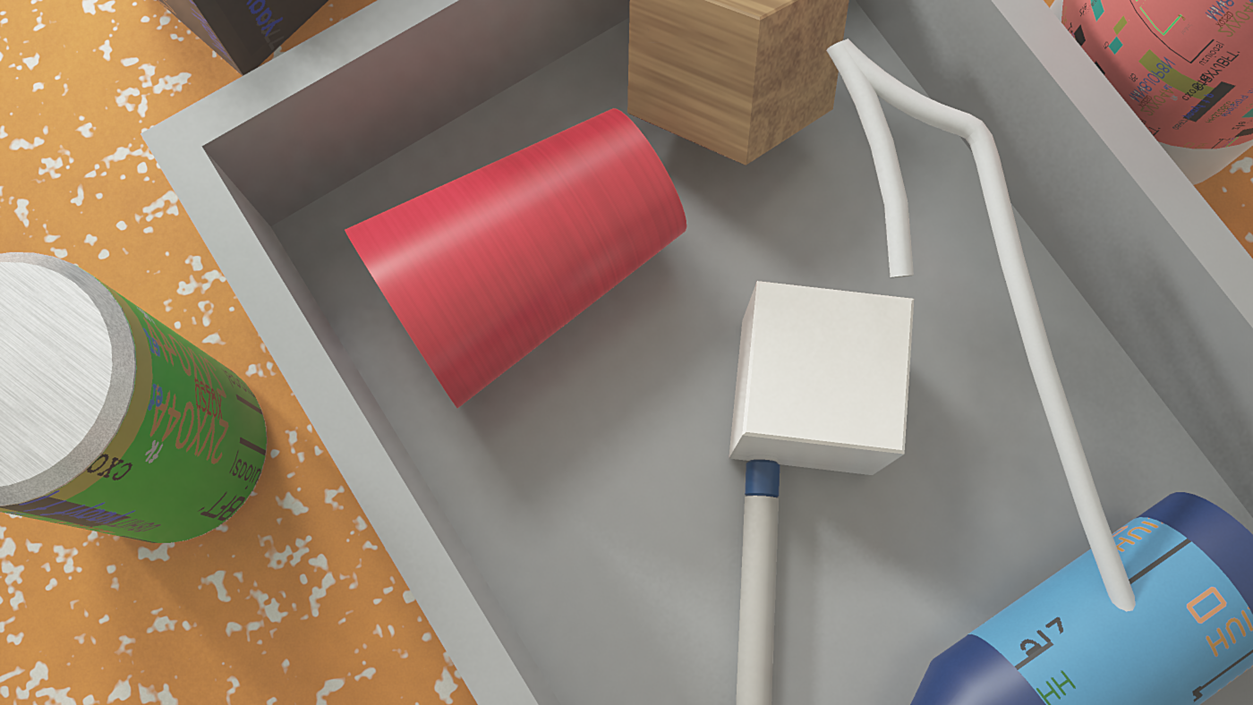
| the cup at column 520, row 247 measured length | 3.8 inches. |
| the cup at column 520, row 247 breadth | 2.2 inches. |
| depth at the cube at column 822, row 378 | 14.4 inches. |
| deeper of the cup at column 520, row 247 and the can at column 115, row 412 | The cup. |
